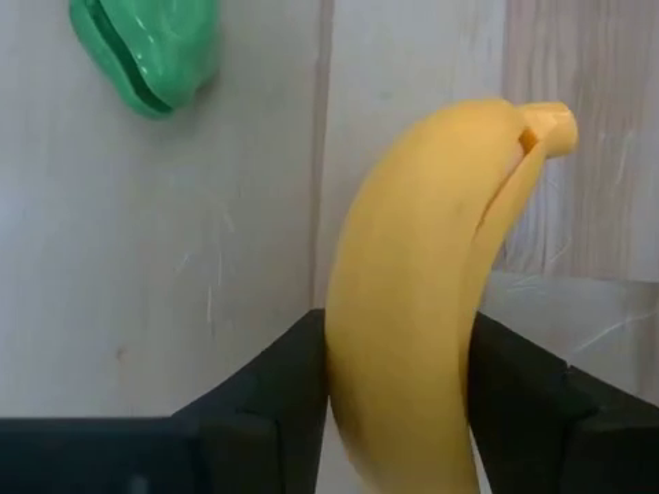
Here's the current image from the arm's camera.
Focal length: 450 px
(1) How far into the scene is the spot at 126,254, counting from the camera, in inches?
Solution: 4.7
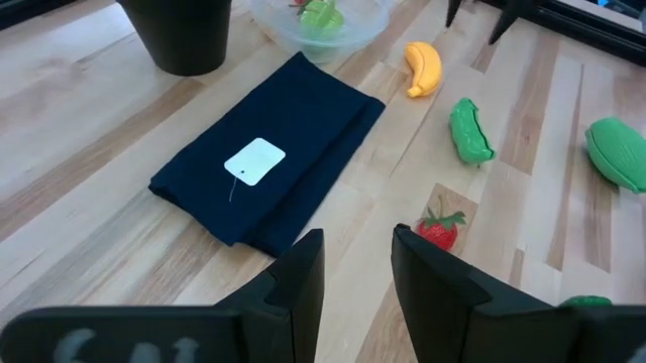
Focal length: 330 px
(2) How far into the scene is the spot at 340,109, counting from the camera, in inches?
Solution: 14.0
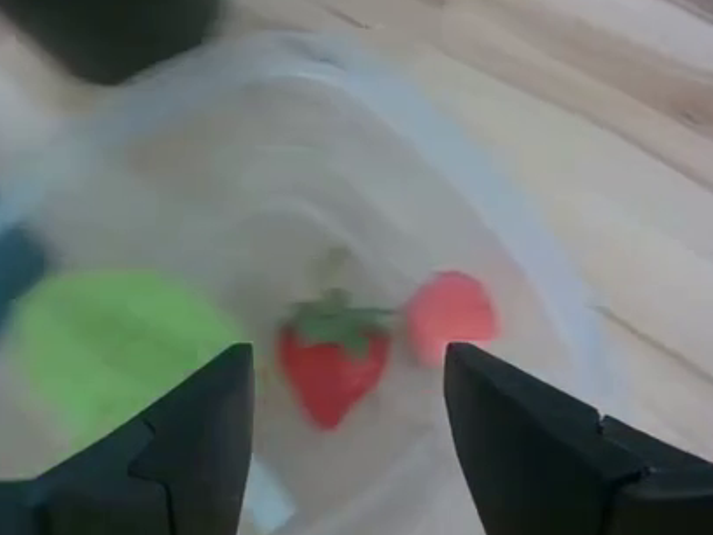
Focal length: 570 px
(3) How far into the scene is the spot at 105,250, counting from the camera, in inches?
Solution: 8.0
